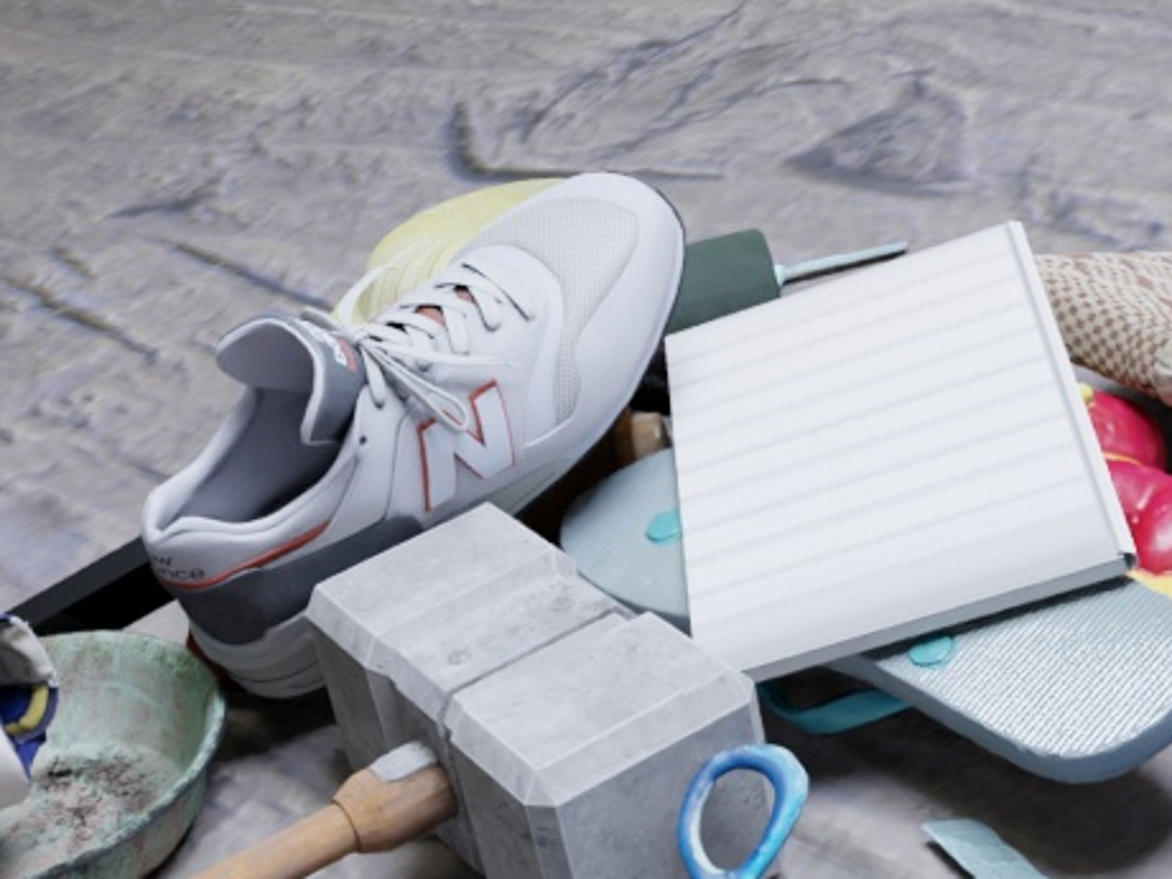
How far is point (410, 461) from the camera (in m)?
0.778
